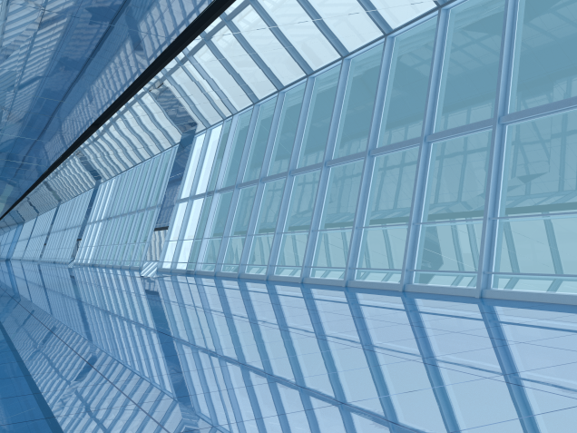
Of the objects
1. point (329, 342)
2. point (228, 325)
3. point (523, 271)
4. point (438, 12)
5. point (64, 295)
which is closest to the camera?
point (329, 342)

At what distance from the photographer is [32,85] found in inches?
572

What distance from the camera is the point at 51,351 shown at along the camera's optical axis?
8.58 m

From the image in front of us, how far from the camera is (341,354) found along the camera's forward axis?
6837 mm

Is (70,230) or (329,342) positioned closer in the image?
(329,342)

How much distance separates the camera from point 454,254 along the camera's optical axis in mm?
40034

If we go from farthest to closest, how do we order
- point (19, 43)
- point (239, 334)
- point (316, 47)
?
1. point (316, 47)
2. point (19, 43)
3. point (239, 334)

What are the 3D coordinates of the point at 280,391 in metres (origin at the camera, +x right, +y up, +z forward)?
(-0.04, -1.06, 5.53)

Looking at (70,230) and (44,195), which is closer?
(44,195)

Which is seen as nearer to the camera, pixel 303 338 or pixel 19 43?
pixel 303 338

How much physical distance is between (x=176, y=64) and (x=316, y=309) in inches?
172

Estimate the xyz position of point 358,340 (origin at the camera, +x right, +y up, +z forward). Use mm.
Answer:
(635, -1044, 7522)

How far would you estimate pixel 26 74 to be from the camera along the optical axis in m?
13.7

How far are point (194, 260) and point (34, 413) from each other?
1416 inches

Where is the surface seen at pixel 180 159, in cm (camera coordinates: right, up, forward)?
(-338, 177, 2496)

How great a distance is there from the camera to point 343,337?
7.85 meters

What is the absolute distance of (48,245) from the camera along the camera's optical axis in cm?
5943

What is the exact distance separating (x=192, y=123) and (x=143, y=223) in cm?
1037

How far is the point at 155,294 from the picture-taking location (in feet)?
52.7

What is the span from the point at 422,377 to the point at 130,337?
4.51m

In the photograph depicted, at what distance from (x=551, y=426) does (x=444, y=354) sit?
2.30 metres

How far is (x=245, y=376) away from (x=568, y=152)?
142 ft

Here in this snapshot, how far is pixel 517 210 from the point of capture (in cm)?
4319
